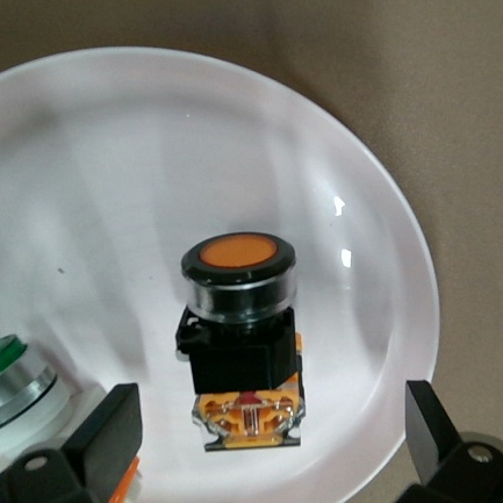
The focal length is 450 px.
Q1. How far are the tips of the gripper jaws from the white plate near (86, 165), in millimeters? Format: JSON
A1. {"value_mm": 100}

